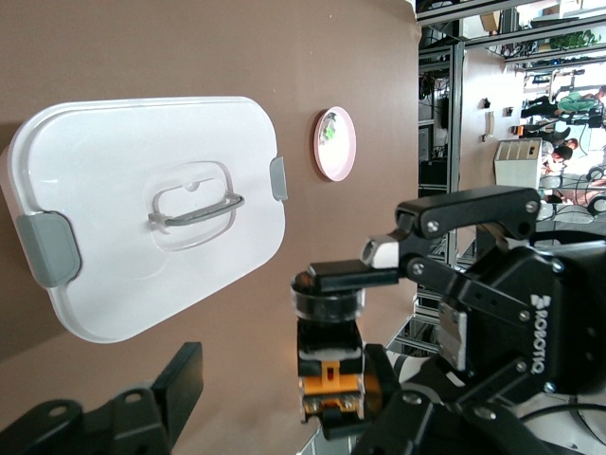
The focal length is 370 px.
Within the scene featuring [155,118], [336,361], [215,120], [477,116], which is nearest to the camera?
[336,361]

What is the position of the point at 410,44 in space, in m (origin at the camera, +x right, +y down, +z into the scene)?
(0.366, -0.657, 1.277)

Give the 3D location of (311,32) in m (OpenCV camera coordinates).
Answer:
(0.011, -0.444, 0.816)

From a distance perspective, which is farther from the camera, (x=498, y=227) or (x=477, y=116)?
(x=477, y=116)

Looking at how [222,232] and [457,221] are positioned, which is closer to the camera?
[457,221]

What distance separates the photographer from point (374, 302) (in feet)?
4.110

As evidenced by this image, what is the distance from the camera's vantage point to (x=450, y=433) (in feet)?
0.336

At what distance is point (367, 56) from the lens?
40.89 inches

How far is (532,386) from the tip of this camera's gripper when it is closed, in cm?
11.7

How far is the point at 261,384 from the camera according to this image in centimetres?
80.7

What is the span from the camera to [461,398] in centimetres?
16.9

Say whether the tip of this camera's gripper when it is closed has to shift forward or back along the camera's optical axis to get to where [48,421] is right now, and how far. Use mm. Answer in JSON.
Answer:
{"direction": "back", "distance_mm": 66}

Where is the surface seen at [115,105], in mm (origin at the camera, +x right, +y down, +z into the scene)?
(-183, -121, 350)

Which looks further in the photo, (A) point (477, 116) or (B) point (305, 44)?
(A) point (477, 116)

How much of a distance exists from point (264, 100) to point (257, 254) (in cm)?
34.9

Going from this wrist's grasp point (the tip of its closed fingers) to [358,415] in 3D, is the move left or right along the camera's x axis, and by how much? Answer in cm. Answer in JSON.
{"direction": "right", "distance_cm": 3.4}

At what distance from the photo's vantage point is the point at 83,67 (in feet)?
1.495

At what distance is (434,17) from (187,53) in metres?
1.087

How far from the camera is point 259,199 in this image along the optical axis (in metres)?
0.520

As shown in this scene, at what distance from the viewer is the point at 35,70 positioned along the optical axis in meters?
0.417

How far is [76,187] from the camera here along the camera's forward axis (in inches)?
12.83

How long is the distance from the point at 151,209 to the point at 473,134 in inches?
85.44

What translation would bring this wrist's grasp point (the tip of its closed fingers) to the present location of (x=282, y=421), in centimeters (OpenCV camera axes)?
(-4.6, 39.8, 72.2)

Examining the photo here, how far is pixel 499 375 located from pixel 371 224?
1012 mm

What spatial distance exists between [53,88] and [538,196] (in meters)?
0.509

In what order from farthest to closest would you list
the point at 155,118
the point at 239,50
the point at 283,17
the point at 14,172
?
the point at 283,17 > the point at 239,50 > the point at 155,118 > the point at 14,172

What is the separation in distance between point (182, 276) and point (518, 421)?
38.8 centimetres
